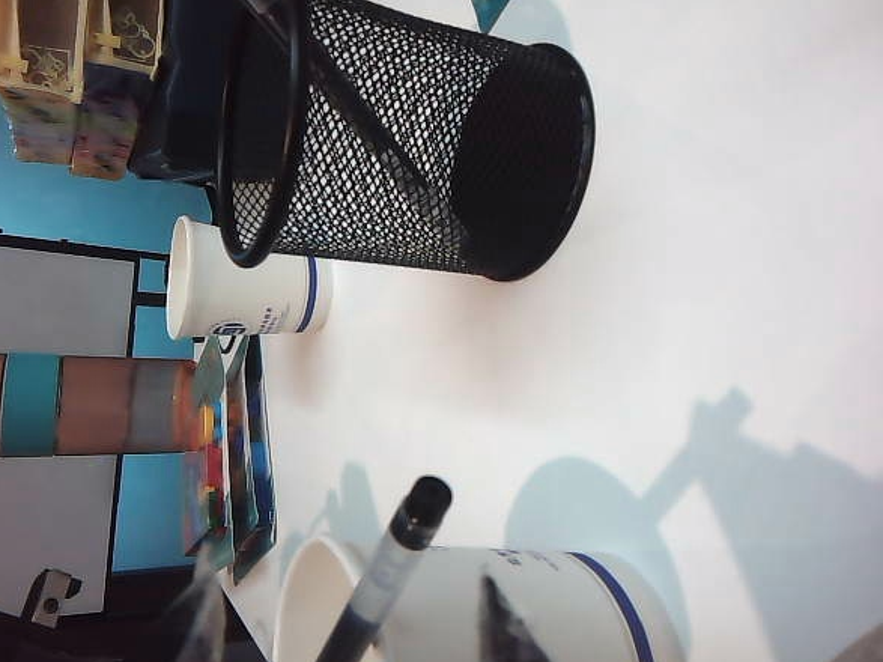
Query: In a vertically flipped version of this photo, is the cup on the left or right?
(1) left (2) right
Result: (1) left
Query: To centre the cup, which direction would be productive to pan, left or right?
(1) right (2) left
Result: (2) left
